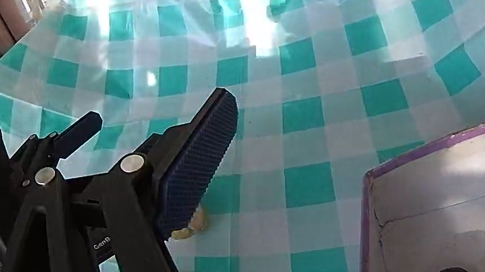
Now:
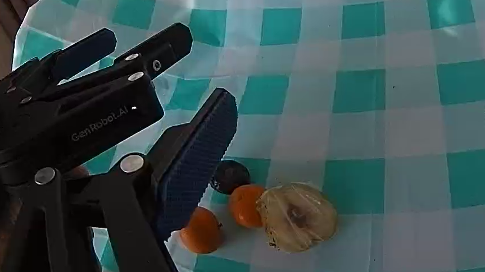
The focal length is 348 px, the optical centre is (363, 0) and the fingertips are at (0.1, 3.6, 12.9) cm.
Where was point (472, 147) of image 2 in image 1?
[303, 163]
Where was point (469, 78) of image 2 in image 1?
[306, 111]
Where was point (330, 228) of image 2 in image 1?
[201, 223]
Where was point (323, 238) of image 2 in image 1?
[195, 228]
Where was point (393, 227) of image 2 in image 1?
[245, 222]
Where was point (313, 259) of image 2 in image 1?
[194, 246]
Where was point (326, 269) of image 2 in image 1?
[203, 253]
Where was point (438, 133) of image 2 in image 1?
[279, 154]
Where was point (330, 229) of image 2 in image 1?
[201, 223]
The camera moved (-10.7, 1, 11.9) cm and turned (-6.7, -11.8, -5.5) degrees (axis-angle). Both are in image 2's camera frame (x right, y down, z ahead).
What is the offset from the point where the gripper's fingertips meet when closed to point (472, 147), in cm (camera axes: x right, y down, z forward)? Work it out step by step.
In image 1: (303, 163)
Lens distortion: too large to triangulate
Depth ~ 28.9 cm
Right of the camera ~ 10.1 cm
Down from the camera ~ 13.6 cm
From the fingertips = (right, down, depth) - fingertips = (10.1, 13.6, 28.9) - (0.1, 3.6, 12.9) = (10.0, 10.0, 16.0) cm
If I closed now, would that point be between the fingertips? no
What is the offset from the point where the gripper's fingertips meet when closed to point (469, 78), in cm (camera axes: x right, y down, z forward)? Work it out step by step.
In image 1: (306, 111)
Lens distortion: too large to triangulate
Depth ~ 35.5 cm
Right of the camera ~ 11.4 cm
Down from the camera ~ 8.4 cm
From the fingertips = (right, down, depth) - fingertips = (11.4, 8.4, 35.5) - (0.1, 3.6, 12.9) = (11.3, 4.8, 22.6) cm
If I closed now, would that point be between the fingertips? no
